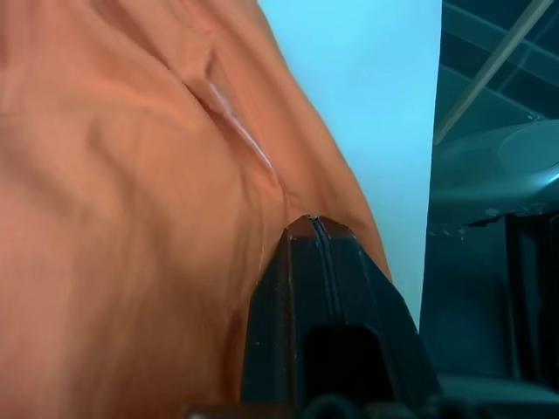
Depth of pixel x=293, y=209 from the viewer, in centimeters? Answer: roughly 9.6 centimeters
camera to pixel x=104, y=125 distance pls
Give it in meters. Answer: roughly 0.095 meters
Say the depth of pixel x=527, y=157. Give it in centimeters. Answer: roughly 28.1 centimeters
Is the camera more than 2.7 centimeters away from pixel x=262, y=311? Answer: yes
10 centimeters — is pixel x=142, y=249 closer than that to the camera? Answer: yes
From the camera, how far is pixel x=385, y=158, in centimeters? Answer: roughly 12.4 centimeters
